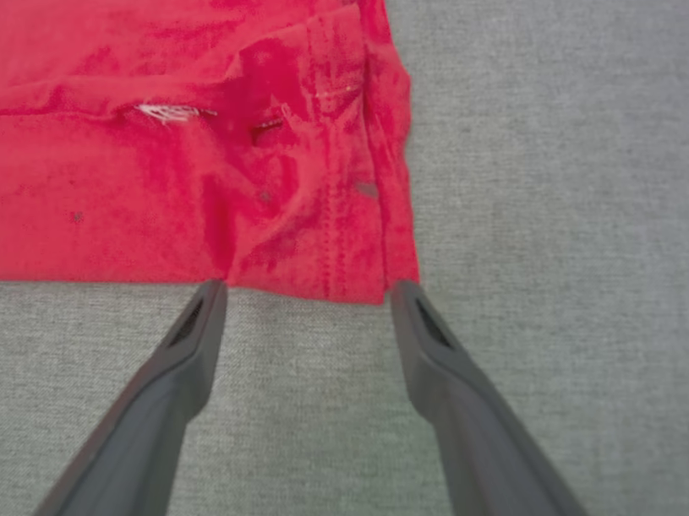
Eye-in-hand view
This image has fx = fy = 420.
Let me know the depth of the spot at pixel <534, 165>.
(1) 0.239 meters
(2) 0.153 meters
(2) 0.153 meters
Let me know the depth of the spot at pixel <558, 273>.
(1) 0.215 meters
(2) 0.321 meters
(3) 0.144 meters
(3) 0.144 meters
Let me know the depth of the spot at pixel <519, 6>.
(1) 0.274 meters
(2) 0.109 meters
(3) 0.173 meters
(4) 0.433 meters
(3) 0.173 meters
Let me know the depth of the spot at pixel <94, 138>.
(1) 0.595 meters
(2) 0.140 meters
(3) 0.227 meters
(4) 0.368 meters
(2) 0.140 meters
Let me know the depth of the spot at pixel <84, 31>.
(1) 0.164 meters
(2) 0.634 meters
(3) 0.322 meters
(1) 0.164 meters
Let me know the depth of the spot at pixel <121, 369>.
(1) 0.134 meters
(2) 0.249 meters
(1) 0.134 meters
